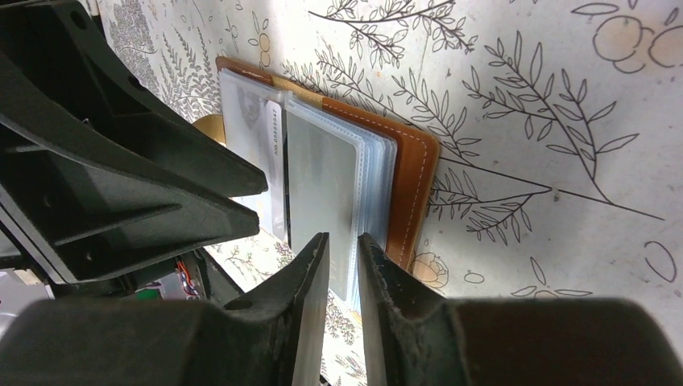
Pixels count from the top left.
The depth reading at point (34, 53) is 6 inches.
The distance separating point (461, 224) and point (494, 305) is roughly 4 inches.
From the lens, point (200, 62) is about 10 inches away.
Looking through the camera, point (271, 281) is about 4 inches away.
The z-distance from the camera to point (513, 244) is 4 inches.
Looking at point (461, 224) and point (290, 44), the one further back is point (290, 44).
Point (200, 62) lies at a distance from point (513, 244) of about 9 inches.
